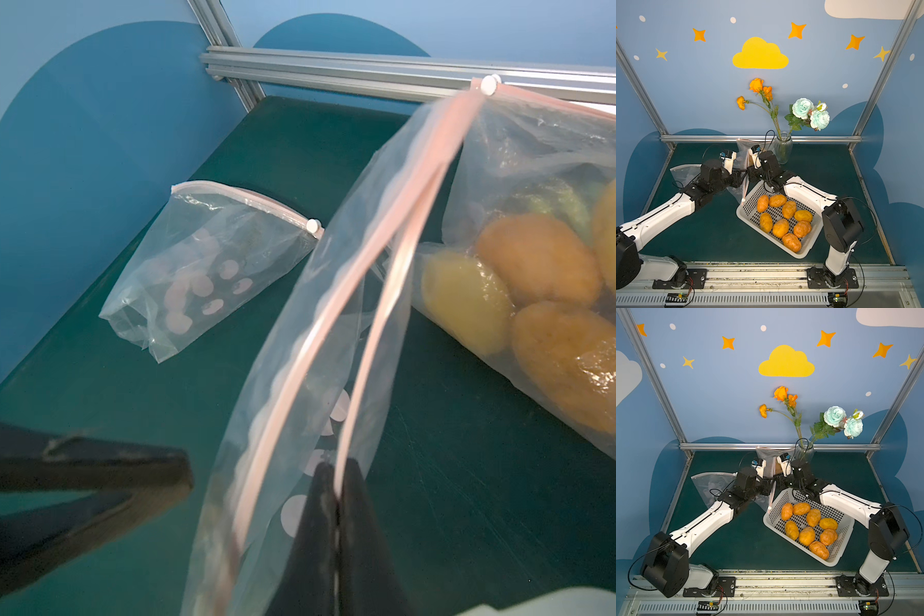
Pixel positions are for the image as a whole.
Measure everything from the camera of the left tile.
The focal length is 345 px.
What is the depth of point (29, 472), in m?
0.086
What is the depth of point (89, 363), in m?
0.427
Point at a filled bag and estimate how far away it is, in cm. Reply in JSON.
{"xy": [584, 298], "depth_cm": 22.6}
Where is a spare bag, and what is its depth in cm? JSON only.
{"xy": [209, 267], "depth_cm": 39.3}
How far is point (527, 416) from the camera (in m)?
0.258
